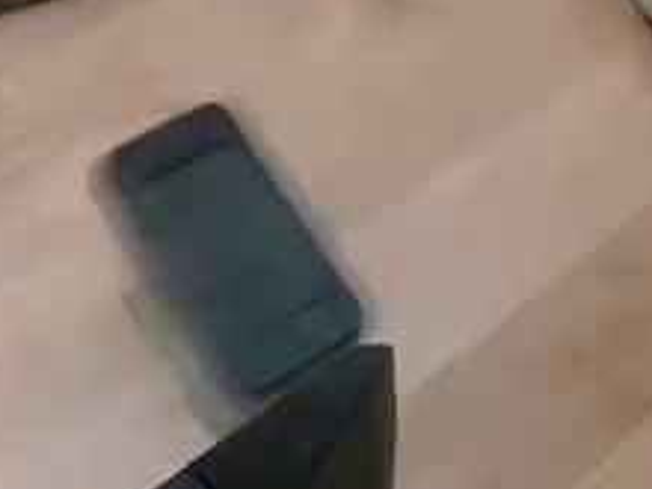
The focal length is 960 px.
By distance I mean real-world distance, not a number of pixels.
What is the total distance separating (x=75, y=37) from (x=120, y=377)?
10.2 cm

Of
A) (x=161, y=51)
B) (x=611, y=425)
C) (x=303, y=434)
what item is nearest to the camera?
(x=303, y=434)

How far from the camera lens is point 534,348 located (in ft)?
0.90

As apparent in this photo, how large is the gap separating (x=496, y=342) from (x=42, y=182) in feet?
0.44

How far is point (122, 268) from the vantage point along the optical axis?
27.2cm

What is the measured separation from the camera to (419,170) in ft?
0.95

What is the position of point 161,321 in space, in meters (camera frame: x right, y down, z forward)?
(-0.043, 0.021, 0.268)

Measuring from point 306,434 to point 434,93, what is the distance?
0.752 ft

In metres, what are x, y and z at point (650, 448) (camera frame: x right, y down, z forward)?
(0.093, 0.059, 0.267)

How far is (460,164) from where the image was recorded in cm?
29.1

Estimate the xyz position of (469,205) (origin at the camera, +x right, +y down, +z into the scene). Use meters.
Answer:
(0.044, -0.012, 0.287)

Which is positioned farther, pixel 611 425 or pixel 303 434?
pixel 611 425

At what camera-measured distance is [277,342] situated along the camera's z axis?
0.18m

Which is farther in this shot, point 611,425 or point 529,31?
point 529,31

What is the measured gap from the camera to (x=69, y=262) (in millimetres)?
271

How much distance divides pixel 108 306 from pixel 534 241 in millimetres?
123

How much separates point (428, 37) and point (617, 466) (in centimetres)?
14.4

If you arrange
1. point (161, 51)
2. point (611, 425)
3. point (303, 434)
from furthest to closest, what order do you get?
point (161, 51) → point (611, 425) → point (303, 434)

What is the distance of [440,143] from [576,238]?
0.167 ft

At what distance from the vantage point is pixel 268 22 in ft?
0.99

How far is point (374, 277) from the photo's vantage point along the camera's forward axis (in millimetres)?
277

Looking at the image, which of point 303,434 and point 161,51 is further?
point 161,51

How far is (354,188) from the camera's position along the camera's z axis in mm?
285
